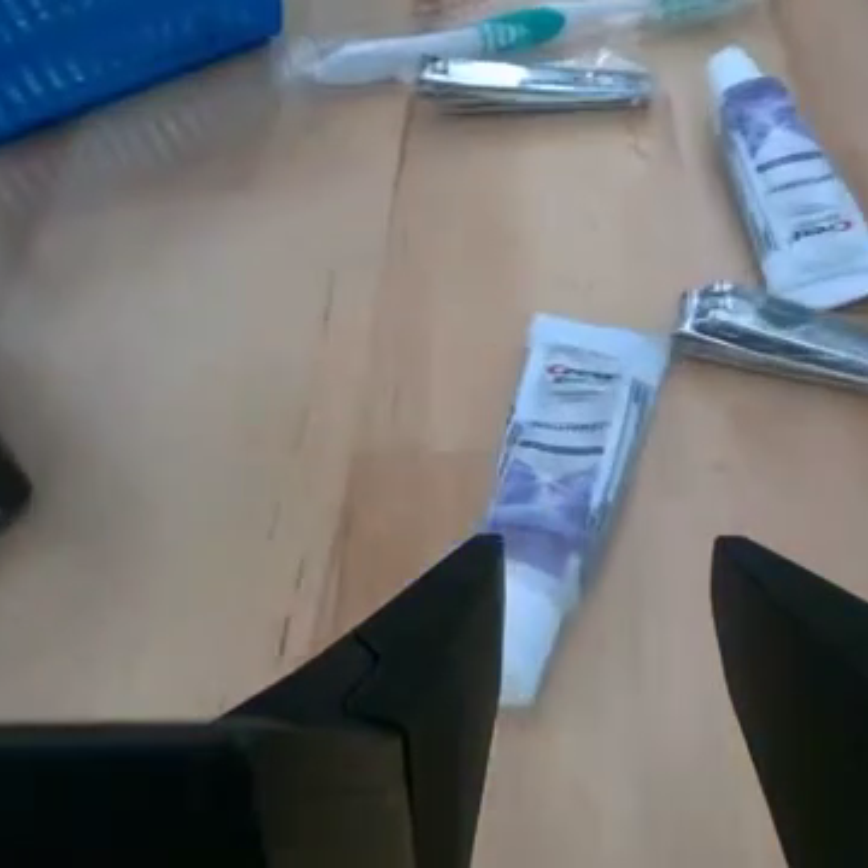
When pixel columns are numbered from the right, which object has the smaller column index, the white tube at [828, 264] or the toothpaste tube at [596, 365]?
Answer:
the white tube
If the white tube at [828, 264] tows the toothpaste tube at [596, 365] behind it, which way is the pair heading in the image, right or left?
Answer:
right
